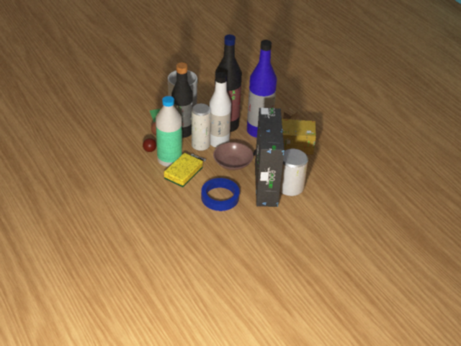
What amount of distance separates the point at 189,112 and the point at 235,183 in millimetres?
266

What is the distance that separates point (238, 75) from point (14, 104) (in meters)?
0.705

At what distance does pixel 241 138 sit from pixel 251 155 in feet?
0.367

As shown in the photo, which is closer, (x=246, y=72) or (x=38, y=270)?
(x=38, y=270)

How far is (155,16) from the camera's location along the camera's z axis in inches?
105.45

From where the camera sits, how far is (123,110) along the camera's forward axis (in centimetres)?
226.8

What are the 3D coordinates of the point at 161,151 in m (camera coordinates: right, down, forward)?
(-0.189, -0.060, 2.056)

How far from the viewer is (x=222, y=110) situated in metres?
2.067

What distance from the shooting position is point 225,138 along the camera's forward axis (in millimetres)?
2137

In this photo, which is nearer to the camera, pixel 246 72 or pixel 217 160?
pixel 217 160

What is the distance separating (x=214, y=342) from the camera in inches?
65.39

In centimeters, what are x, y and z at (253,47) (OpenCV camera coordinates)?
(8.0, -42.8, 255.5)

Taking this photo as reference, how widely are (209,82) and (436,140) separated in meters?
0.724

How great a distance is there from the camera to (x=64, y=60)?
2.456 m

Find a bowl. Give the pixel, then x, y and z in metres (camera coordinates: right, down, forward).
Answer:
(233, 156), at (0.007, -0.048, 2.124)

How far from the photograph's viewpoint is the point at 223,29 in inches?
103.55

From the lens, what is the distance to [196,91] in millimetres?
2229

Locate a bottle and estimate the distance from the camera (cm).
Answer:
[261,87], 207.5 cm

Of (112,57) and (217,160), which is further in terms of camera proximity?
(112,57)
